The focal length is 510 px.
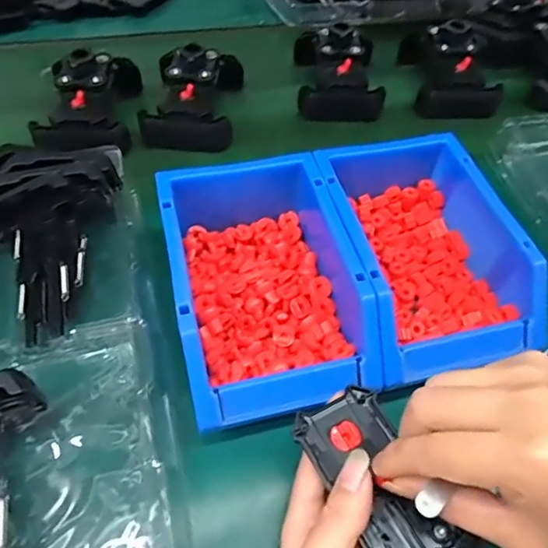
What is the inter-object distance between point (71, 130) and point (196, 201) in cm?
16.5

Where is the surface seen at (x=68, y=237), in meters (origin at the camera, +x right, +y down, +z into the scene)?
(-0.160, -0.029, 0.400)

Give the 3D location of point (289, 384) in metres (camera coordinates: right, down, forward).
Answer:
(0.010, 0.069, 0.321)

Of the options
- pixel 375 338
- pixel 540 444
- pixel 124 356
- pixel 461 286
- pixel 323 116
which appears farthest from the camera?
pixel 323 116

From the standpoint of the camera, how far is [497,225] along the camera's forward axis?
0.37 meters

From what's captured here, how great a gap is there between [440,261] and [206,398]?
8.58 inches

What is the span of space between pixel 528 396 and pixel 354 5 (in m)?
0.63

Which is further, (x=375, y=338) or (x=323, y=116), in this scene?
(x=323, y=116)

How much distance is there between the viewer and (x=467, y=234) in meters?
0.41

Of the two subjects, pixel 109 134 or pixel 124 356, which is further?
pixel 109 134

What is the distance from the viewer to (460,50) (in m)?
0.58

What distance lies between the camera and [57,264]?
0.38 metres

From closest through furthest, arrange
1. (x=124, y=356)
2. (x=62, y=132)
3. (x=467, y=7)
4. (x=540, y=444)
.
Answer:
(x=540, y=444)
(x=124, y=356)
(x=62, y=132)
(x=467, y=7)

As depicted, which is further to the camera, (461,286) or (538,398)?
(461,286)

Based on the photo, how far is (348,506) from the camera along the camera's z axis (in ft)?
0.79

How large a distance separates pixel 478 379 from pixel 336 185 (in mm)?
187

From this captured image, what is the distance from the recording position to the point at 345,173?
18.26 inches

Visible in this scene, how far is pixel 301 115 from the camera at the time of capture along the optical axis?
57.2 centimetres

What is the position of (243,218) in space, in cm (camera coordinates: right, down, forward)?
(-2.6, -4.6, 42.8)

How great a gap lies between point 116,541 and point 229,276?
191 mm

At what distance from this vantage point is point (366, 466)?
0.829 feet

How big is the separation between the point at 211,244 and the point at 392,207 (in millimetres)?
159

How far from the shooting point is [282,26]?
676 mm
